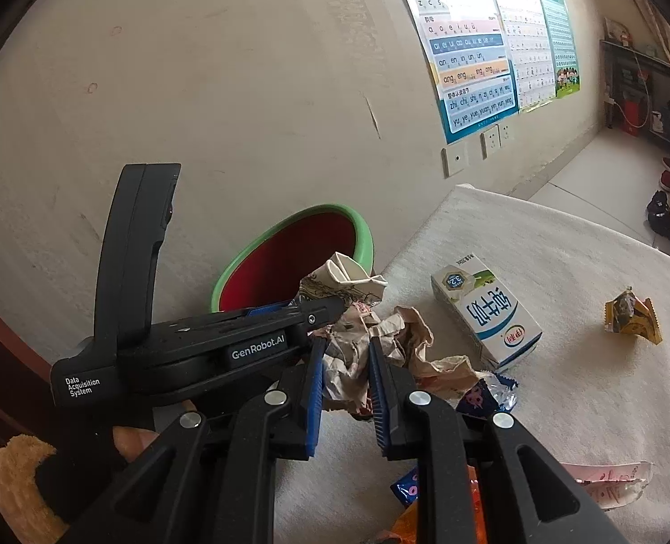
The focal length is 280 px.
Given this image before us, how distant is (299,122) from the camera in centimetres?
46.2

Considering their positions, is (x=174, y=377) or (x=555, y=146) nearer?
(x=174, y=377)

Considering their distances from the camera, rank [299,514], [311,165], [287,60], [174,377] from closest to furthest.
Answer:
[174,377] → [299,514] → [287,60] → [311,165]

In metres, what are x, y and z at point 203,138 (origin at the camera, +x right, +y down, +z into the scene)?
(-0.229, -0.233, 0.401)

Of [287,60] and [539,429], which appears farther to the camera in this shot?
[287,60]

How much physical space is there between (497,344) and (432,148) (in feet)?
1.908

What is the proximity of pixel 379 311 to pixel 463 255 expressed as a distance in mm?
121

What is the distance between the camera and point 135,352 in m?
0.078

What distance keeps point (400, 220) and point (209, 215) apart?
0.461 m

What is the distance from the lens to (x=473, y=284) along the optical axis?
22.5 cm

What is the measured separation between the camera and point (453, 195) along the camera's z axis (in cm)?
38.1

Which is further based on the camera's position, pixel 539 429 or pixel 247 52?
pixel 247 52

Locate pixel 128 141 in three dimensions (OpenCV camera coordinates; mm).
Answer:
(-356, -226, 335)

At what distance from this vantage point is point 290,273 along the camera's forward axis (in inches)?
19.51

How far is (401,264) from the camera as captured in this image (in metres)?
0.324

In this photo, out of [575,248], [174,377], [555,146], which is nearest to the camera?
[174,377]

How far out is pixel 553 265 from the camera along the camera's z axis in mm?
239

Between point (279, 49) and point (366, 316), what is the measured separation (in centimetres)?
49.2

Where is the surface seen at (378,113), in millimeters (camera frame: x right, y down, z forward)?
(90, -337, 513)

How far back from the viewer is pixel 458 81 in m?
0.534

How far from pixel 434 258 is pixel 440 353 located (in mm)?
124

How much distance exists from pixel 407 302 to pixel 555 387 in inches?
7.03

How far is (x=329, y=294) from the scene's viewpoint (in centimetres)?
18.9
